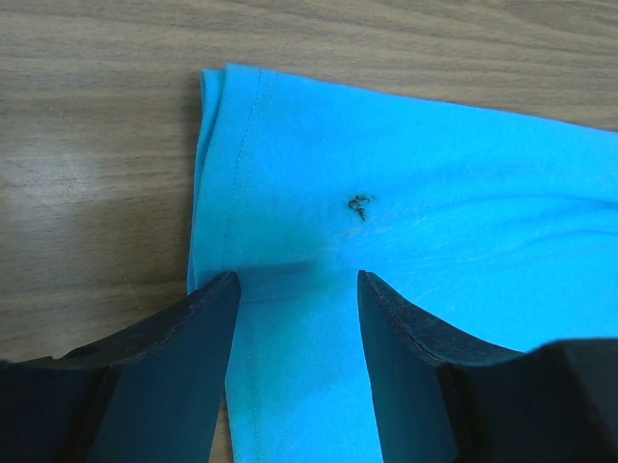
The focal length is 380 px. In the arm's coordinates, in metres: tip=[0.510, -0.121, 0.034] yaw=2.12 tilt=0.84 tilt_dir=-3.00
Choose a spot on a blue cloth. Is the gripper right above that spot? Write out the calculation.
Blue cloth: pixel (481, 211)
Where the gripper would land: (287, 272)
Gap right in the picture ≈ 0.105 m
Gap up in the picture ≈ 0.022 m
Picture right, in the arm's axes = (cos(yaw), sin(yaw)) = (cos(2.12), sin(2.12)) = (-0.522, 0.853)
Picture up, in the arm's axes = (-sin(yaw), cos(yaw)) = (-0.853, -0.522)
Move = gap right × picture right + gap up × picture up = 0.105 × (-0.522, 0.853) + 0.022 × (-0.853, -0.522) = (-0.074, 0.078) m
Target = tip + move = (0.510, -0.121) + (-0.074, 0.078) = (0.436, -0.043) m
Distance to move = √((-0.074)² + 0.078²) = 0.108 m
Lined up (within 0.02 m)? 0.108 ≥ 0.02, so no
